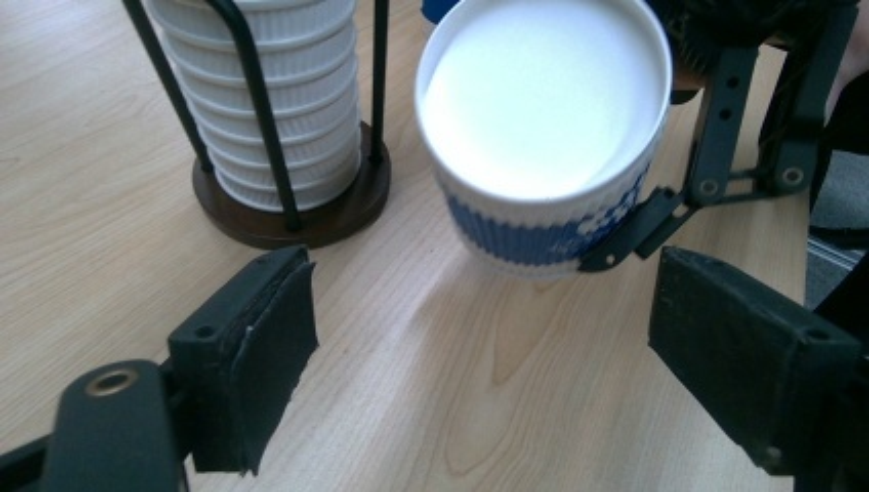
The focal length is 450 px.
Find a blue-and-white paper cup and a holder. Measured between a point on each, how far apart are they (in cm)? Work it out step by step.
Blue-and-white paper cup: pixel (544, 74), depth ≈ 10.9 cm
Holder: pixel (314, 228), depth ≈ 22.7 cm
Difference in the image plane ≈ 9.4 cm
Depth difference = 22.7 - 10.9 = 11.8 cm
Distance = √(difference in the image plane² + depth difference²) = √(9.4² + 11.8²) = 15.1 cm
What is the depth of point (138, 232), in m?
0.23
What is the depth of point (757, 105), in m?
0.36
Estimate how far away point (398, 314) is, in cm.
21.5
